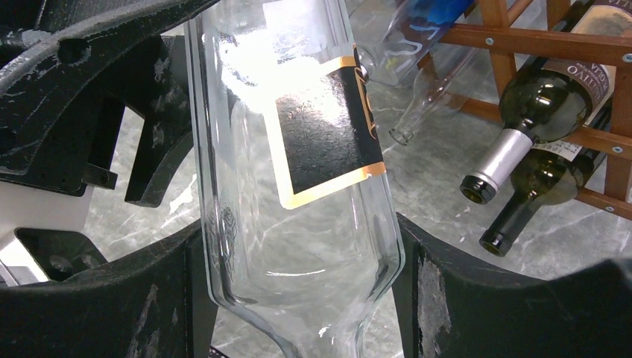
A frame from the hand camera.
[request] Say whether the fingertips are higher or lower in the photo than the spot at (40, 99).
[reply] lower
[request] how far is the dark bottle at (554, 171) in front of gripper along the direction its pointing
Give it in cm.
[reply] approx. 14.7 cm
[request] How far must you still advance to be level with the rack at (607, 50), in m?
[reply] approx. 0.147 m
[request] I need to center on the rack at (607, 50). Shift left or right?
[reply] right
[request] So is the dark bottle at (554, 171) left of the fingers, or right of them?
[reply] right
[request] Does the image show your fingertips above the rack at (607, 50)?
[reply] no
